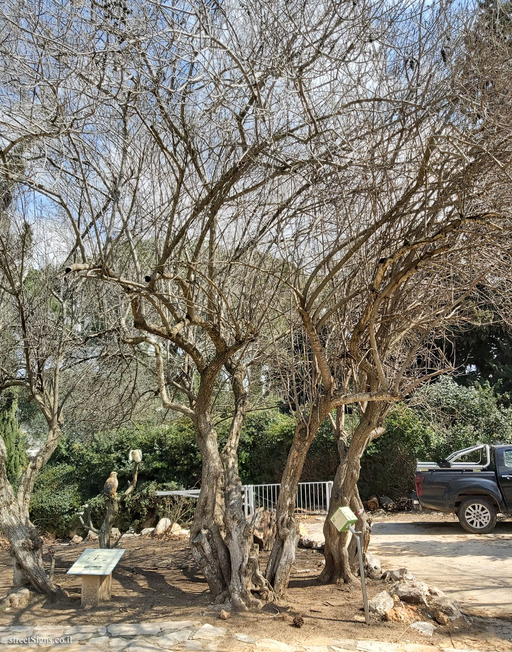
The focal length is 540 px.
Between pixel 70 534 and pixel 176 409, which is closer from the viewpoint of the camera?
pixel 176 409

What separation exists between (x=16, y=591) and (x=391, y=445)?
10212 millimetres

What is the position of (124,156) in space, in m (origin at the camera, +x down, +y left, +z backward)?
(-1.93, 1.50, -6.10)

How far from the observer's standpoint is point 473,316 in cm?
964

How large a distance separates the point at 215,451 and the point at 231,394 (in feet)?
12.2

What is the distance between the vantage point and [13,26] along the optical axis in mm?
4863

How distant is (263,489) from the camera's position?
13.2 meters

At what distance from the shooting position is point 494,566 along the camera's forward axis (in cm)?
752

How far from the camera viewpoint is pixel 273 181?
6.16m

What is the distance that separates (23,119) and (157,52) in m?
1.49

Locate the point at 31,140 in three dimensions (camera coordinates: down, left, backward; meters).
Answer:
(-1.82, 2.20, -5.27)

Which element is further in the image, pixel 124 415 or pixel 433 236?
pixel 124 415

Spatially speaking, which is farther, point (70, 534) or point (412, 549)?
point (70, 534)

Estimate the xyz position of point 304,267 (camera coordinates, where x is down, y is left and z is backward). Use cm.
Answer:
(-64, -53, -585)

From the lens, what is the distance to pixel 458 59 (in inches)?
198

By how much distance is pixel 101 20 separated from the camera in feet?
15.2

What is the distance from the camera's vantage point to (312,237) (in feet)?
20.2

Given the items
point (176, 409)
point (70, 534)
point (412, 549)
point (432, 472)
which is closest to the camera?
point (176, 409)

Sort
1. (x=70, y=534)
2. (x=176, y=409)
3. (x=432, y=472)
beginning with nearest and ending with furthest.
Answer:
(x=176, y=409)
(x=432, y=472)
(x=70, y=534)

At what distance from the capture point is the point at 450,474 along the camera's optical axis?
412 inches

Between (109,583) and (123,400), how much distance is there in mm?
3884

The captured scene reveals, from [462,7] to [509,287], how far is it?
3.42 metres

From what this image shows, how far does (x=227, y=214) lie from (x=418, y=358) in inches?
269
